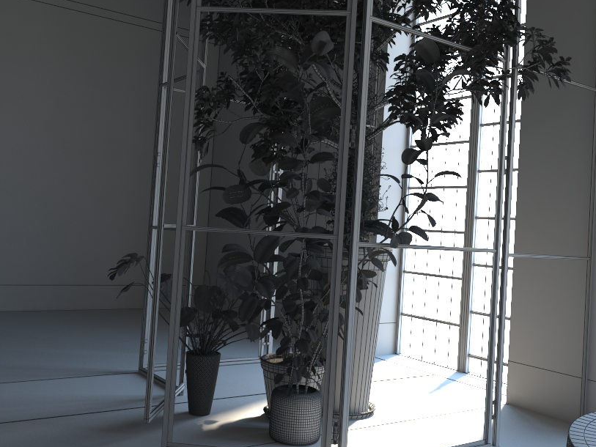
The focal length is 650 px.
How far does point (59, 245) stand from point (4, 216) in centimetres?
73

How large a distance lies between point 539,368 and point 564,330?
1.13 feet

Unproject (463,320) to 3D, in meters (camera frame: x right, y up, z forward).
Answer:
(1.49, -0.87, 5.90)

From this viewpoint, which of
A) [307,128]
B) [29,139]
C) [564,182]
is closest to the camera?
[307,128]

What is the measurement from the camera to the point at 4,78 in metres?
7.61

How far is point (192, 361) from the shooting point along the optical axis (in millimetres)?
4005

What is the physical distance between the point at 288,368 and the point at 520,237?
2129mm

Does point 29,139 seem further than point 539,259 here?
Yes

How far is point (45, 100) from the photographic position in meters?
7.90

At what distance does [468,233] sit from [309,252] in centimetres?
219

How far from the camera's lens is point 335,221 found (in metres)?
3.15

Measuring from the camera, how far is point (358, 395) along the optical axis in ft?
13.9

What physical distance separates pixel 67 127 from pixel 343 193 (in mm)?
5916

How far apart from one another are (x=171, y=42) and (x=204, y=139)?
596mm

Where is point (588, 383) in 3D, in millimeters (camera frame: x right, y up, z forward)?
(1924, -1061, 4370)

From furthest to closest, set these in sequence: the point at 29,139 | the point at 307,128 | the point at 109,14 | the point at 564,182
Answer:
the point at 109,14
the point at 29,139
the point at 564,182
the point at 307,128

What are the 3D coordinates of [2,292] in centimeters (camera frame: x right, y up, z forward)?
(-351, -82, 768)

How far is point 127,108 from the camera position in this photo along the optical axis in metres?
8.51

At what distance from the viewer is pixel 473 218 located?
19.3ft

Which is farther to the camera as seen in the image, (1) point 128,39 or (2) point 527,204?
(1) point 128,39

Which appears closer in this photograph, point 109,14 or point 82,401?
point 82,401

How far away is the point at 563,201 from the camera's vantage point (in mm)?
4577

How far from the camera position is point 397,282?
659 cm
